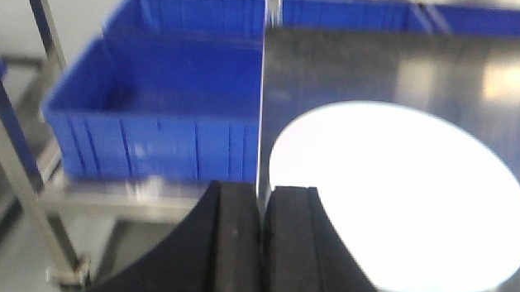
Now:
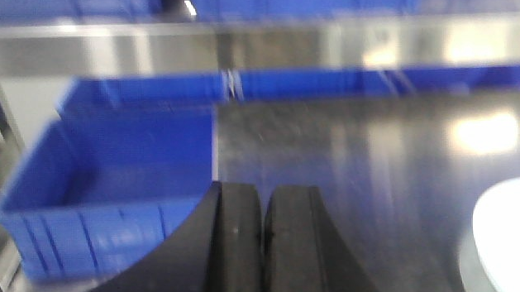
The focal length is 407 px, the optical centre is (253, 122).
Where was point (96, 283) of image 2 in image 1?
[128, 187]
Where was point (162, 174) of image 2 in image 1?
[195, 101]
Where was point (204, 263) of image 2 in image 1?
on the gripper
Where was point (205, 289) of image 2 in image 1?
on the gripper
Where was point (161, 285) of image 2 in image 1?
on the gripper
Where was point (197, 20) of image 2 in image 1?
out of view
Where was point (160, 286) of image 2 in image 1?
on the gripper
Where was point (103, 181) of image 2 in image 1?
[140, 100]
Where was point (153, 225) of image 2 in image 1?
[186, 141]
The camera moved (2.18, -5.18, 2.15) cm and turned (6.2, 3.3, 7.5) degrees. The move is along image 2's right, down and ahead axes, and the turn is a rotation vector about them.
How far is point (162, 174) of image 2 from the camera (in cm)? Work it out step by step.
Same point in image 1: (195, 101)
Lens distortion: small
Corrected for the turn = (195, 101) rotated by (-6.2, -3.3, -7.5) degrees = (171, 154)
Parallax in y = 154 − 174 = -20 px
Pixels from centre = 154 − 122 = 32 px
Depth = (focal length × move down − pixels from centre × move ahead) ÷ parallax = (407 × (-5.18) − 32 × 2.15) ÷ (-20) = (-2108.26 − 68.8) ÷ (-20) = -2177.06 ÷ (-20) = 108.9 cm
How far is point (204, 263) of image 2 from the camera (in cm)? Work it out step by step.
Same point in image 1: it moves with the camera, so can't triangulate
Estimated depth ≈ 7.7 cm
